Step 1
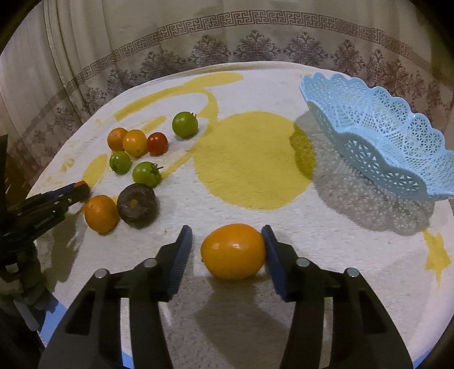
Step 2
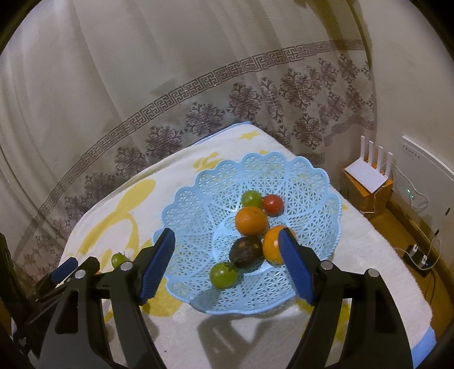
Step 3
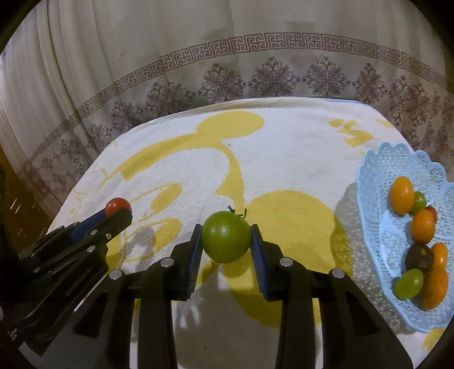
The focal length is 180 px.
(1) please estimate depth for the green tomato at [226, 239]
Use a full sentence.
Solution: The camera depth at the green tomato at [226, 239] is 10.1 centimeters.
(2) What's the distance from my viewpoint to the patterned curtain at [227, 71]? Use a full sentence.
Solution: The range from the camera to the patterned curtain at [227, 71] is 41.3 centimeters.
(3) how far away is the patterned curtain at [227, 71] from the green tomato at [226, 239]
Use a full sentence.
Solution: Measured point to point, the green tomato at [226, 239] and the patterned curtain at [227, 71] are 47.0 centimeters apart.
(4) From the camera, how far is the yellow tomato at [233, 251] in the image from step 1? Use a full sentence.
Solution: Measured from the camera, the yellow tomato at [233, 251] in the image from step 1 is 9.5 centimeters away.
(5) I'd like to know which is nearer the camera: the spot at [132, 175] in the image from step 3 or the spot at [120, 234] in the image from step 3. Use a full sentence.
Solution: For the spot at [132, 175] in the image from step 3 versus the spot at [120, 234] in the image from step 3, closer to the camera is the spot at [120, 234] in the image from step 3.
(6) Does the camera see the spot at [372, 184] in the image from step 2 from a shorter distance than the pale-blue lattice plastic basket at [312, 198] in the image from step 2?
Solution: no
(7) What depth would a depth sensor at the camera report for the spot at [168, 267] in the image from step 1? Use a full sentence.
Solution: The photo places the spot at [168, 267] in the image from step 1 at a depth of 7.6 centimeters.
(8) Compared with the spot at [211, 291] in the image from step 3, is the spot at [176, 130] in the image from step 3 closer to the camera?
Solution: no
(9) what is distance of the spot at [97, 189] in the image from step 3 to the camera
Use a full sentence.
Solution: The distance from the camera to the spot at [97, 189] in the image from step 3 is 30.7 centimeters.
